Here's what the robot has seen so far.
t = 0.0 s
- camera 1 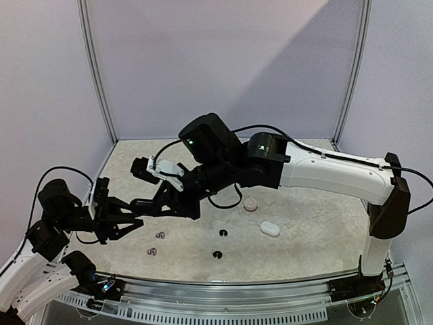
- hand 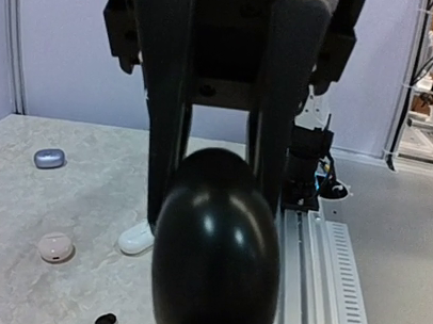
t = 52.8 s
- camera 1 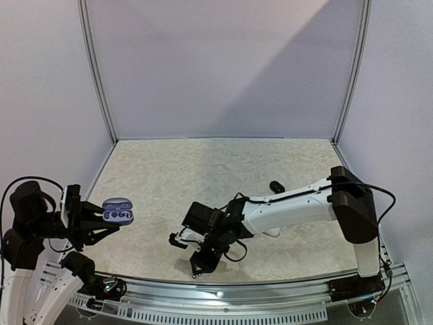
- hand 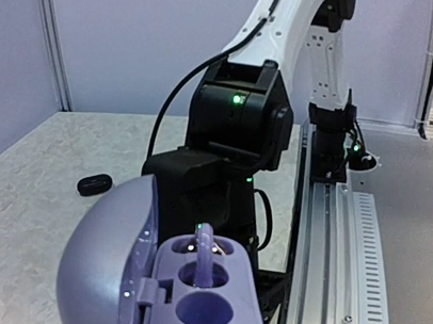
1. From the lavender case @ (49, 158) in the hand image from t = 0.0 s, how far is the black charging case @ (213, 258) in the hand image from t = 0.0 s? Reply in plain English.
That's roughly 26.8 inches.
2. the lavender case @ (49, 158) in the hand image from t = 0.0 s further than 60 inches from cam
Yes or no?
No.
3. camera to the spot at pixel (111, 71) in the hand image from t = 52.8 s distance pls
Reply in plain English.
Looks like 38.8 inches.
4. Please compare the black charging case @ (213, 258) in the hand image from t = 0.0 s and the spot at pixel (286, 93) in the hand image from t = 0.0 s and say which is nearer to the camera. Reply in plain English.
That's the black charging case @ (213, 258) in the hand image from t = 0.0 s.
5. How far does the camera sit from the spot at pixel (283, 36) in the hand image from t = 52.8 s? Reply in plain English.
Around 12.1 inches.
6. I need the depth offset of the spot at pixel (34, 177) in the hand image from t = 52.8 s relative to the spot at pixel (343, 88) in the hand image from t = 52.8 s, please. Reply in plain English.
The spot at pixel (34, 177) in the hand image from t = 52.8 s sits 5.1 inches further back.
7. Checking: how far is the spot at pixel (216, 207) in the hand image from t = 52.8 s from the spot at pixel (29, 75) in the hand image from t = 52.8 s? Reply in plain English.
I get 33.9 inches.
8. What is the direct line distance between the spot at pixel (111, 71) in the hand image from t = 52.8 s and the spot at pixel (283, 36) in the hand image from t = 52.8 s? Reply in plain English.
Looks like 30.7 inches.
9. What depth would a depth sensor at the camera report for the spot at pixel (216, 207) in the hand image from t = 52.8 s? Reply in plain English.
Close to 10.7 inches.
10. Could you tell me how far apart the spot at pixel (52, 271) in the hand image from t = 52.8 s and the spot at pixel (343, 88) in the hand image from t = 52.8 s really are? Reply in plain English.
Straight line: 20.9 inches.
